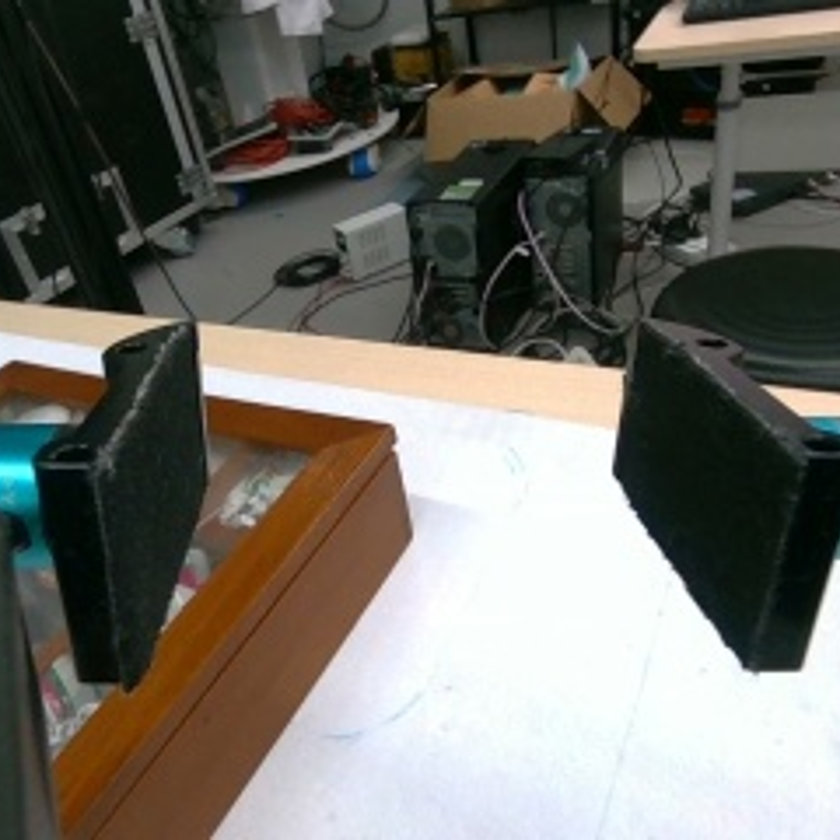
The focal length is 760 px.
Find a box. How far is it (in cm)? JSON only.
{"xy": [505, 103], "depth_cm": 239.4}
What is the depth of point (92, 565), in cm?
7.6
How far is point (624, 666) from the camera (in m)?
0.275
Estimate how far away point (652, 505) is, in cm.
10.4
